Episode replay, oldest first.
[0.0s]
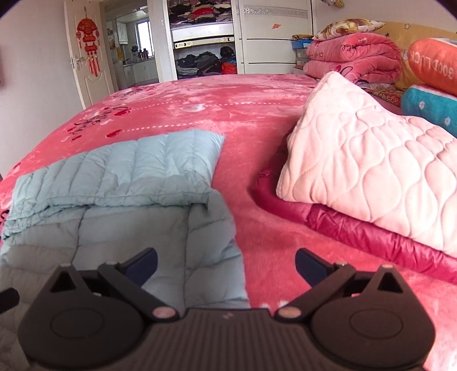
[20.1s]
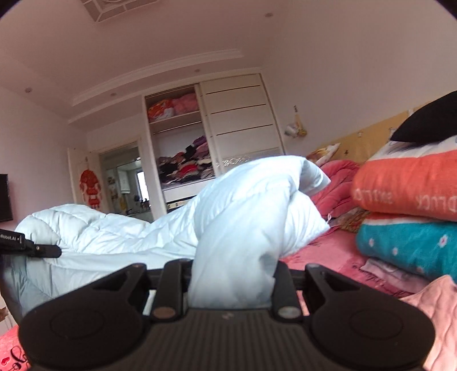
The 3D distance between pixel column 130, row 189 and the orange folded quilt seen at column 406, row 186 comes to 4213 mm.
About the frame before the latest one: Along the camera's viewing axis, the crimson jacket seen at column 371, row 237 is 190 mm out.
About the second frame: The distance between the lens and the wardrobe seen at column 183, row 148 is 2865 mm.
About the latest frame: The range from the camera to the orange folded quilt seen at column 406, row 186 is 364 mm.
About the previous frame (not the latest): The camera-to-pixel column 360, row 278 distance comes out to 71 mm.
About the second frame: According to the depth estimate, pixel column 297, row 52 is 1603 mm from the camera.
